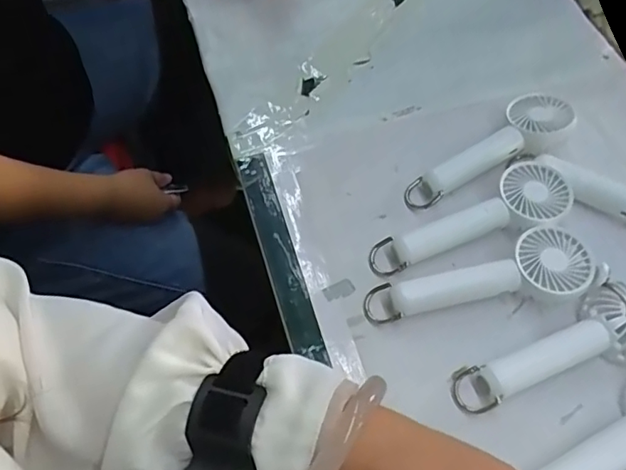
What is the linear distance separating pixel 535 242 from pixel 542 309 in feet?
0.166

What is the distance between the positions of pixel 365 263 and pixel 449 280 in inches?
2.54

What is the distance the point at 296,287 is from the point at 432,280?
0.330 feet

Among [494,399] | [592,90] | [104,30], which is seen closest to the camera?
[494,399]

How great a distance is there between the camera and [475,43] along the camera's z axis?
56.3cm

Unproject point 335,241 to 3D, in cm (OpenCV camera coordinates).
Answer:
(1.8, 0.5, 43.1)

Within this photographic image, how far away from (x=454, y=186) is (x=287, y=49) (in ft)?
0.732

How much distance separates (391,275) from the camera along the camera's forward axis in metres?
0.410

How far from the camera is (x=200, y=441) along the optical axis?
0.271 m

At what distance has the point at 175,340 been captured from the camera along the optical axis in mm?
278

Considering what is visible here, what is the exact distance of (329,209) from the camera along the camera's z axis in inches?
17.66

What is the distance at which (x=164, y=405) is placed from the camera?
270 mm

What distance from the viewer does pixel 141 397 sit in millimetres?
271

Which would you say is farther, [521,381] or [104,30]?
[104,30]

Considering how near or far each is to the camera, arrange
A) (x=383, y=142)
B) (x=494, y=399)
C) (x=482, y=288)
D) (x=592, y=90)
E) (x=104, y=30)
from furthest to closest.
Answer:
(x=104, y=30) → (x=592, y=90) → (x=383, y=142) → (x=482, y=288) → (x=494, y=399)

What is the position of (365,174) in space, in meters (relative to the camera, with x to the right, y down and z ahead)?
(0.046, -0.053, 0.472)

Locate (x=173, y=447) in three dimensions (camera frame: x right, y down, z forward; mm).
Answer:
(-72, 111, 281)

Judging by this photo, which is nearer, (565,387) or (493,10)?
(565,387)

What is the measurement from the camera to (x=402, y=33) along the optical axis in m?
0.568

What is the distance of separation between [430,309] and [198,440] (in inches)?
7.67

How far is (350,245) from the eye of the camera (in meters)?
0.429

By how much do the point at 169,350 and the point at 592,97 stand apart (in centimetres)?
47.8

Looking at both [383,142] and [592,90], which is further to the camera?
[592,90]
